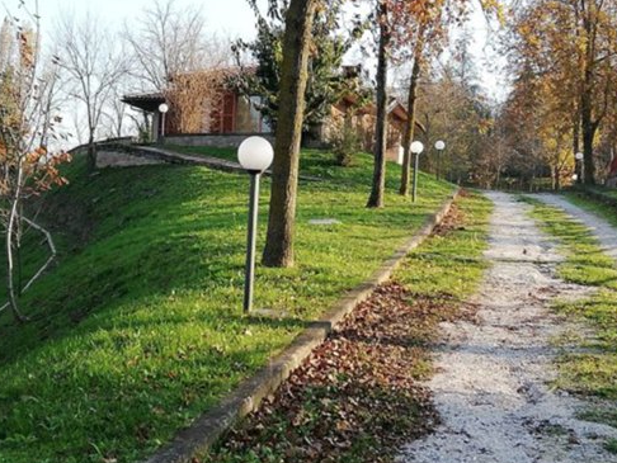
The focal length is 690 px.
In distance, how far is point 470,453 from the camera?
13.3 feet

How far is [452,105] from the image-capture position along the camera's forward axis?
50.1 m

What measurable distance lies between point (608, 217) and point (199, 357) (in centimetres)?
1572

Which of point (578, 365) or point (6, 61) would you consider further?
point (6, 61)

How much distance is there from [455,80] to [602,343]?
50.3 metres

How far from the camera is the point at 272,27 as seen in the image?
27.2 metres

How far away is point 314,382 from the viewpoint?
16.6 feet

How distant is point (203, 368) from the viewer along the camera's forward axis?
4.82m

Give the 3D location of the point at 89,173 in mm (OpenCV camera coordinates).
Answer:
(-9540, -2543, 30169)

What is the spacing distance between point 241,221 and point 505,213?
28.0ft

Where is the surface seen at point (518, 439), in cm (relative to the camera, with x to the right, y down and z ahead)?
(130, 128, 427)

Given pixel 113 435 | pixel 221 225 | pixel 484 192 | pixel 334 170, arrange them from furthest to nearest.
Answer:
pixel 484 192, pixel 334 170, pixel 221 225, pixel 113 435

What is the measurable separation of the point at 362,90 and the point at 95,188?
1172 cm

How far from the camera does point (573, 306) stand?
7881 mm

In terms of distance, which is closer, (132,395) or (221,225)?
(132,395)

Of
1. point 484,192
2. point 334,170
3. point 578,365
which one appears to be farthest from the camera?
point 484,192

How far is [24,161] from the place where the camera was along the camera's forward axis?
13020mm

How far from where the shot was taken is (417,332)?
22.2ft

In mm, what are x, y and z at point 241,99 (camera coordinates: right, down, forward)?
(-3419, -6768, 35563)

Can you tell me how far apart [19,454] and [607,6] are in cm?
3296

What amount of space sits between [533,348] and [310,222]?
273 inches

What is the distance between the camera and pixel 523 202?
76.1 feet

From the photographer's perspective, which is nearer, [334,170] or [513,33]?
[334,170]
